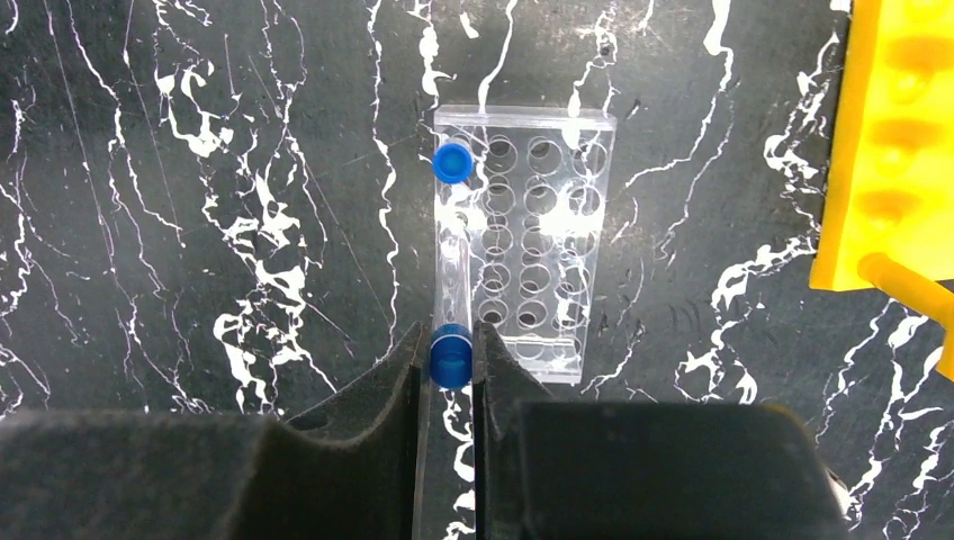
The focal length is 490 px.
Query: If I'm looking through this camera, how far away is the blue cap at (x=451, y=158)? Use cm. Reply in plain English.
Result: The blue cap at (x=451, y=158) has a depth from the camera of 15.4 cm.
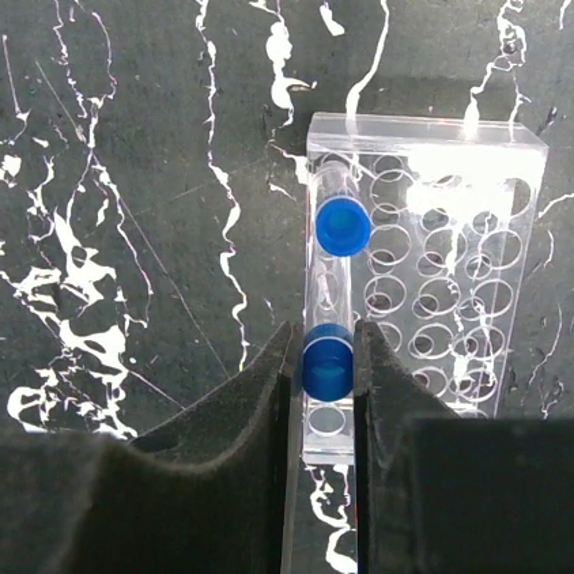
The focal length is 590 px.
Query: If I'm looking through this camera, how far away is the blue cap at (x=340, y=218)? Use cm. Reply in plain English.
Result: The blue cap at (x=340, y=218) has a depth from the camera of 13.6 cm.
